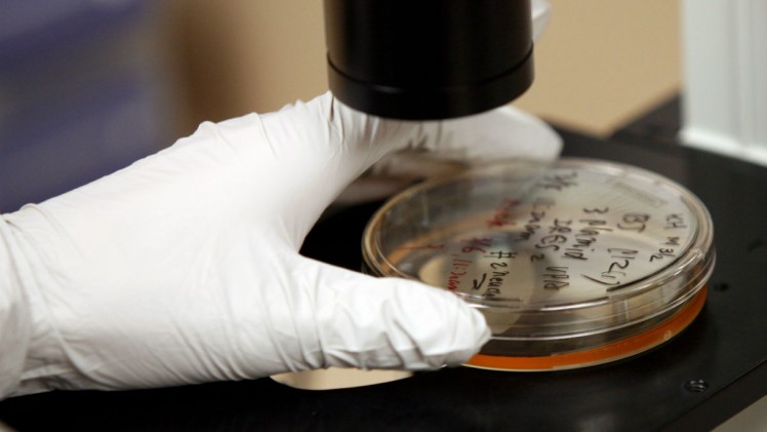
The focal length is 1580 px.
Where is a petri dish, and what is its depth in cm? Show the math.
Location: (554, 257)
Edges: (363, 235), (711, 272)
Size in pixels = sqrt((711 - 363)^2 + (272 - 235)^2) = 350 px
True size: about 9.8 cm
Distance from the camera = focal length * true size / size in pixels = 1580 * 9.8 / 350 = 44.2 cm
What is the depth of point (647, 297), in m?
0.42
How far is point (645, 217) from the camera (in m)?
0.46
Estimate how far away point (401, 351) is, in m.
0.39
